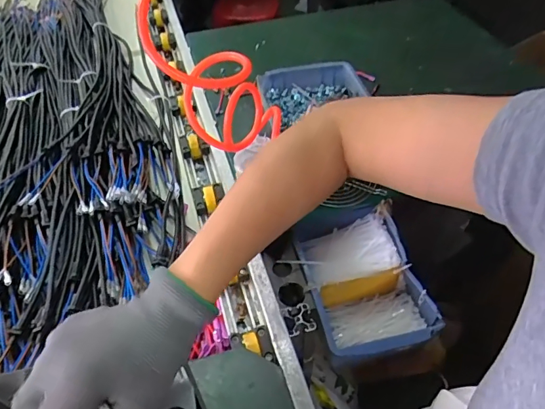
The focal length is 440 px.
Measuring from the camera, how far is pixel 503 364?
281 millimetres

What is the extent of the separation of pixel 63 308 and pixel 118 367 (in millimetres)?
415

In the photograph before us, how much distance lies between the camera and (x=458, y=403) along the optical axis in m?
0.54

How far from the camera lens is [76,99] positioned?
1.00 m

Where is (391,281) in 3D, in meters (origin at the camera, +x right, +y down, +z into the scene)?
(0.182, 0.117, 0.673)

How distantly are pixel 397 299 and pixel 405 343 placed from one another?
10.3cm

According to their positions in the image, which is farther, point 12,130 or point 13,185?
point 12,130

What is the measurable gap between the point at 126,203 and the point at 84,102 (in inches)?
14.99

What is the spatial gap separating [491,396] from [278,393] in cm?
27.2

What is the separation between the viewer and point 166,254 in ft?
2.33

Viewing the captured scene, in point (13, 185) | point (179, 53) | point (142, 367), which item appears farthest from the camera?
point (179, 53)

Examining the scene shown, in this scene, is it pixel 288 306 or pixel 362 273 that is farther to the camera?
pixel 362 273

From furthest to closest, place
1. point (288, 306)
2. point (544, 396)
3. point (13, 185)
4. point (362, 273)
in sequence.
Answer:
point (13, 185), point (362, 273), point (288, 306), point (544, 396)

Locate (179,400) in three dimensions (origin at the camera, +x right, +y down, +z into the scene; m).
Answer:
(-0.080, 0.169, 0.380)

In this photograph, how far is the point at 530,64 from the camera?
106.2 centimetres

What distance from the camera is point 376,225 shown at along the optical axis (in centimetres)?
72.4

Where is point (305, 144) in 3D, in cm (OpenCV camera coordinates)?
(2.7, -4.9, 36.0)

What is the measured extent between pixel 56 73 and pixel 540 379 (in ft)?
3.74

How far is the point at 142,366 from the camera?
0.29m

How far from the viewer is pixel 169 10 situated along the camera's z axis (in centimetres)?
120.7

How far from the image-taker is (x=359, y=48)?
1.04 metres

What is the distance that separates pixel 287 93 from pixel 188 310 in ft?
1.90

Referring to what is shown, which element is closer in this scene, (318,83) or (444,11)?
(318,83)
